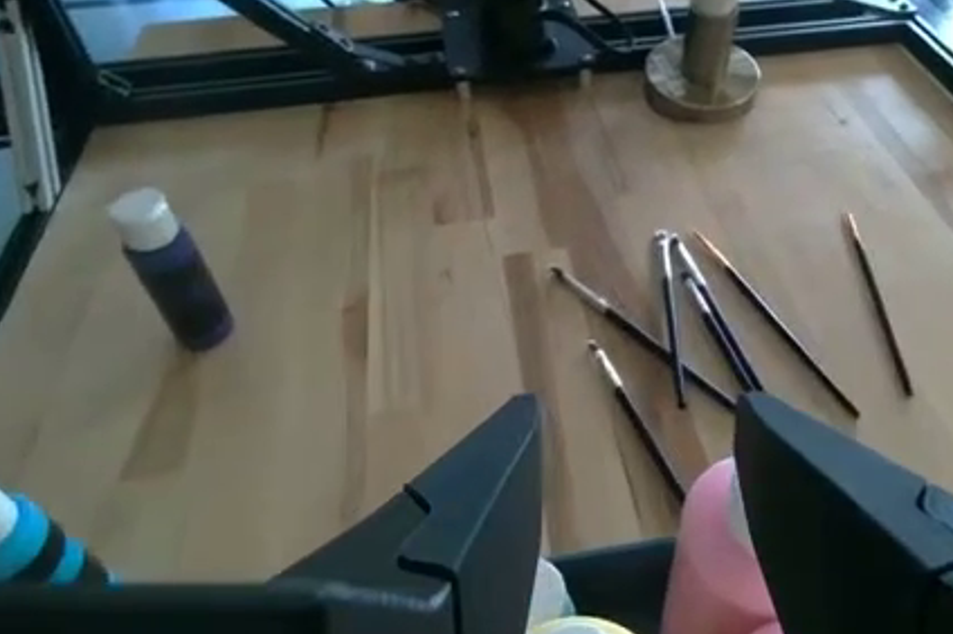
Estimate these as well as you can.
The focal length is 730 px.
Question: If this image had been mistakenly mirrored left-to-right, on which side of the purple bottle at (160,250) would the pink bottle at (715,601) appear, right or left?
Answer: left

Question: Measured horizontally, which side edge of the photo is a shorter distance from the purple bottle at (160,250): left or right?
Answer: left

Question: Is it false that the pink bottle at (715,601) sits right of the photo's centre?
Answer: no

